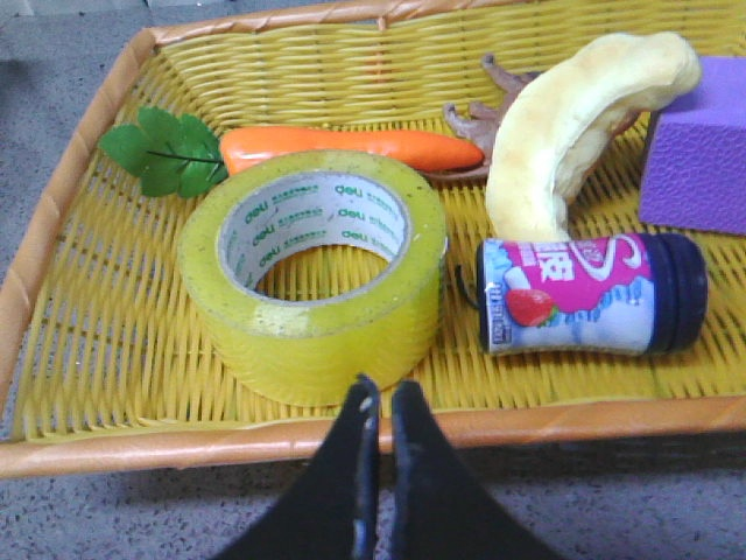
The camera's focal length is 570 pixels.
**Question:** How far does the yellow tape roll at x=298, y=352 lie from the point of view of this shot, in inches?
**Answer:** Somewhere near 8.2 in.

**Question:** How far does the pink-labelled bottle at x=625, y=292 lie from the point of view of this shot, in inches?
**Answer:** Somewhere near 8.3 in.

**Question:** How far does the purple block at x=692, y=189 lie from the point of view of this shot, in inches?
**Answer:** Somewhere near 10.7 in.

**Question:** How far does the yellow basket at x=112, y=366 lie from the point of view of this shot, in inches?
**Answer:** Somewhere near 9.4 in.

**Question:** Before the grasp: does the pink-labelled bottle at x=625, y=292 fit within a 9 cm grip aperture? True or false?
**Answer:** true

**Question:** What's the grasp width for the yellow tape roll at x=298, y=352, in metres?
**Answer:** About 0.101 m.

